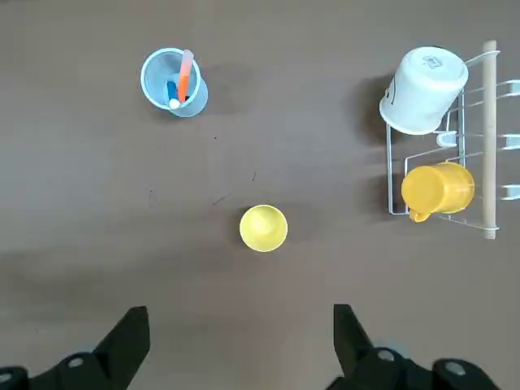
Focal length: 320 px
The width of the yellow cup at (263, 227) is 7.9 centimetres.
The distance between the lens and the yellow cup at (263, 227) is 55.7 centimetres.
